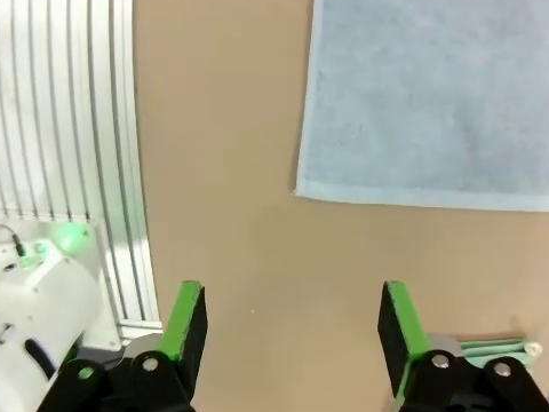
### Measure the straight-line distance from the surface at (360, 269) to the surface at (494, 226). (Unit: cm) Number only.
15.0

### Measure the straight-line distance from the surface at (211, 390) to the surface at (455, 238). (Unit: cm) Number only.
35.1

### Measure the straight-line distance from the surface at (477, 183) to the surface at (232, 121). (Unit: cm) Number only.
24.0

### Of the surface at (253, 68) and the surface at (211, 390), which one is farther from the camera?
surface at (211, 390)

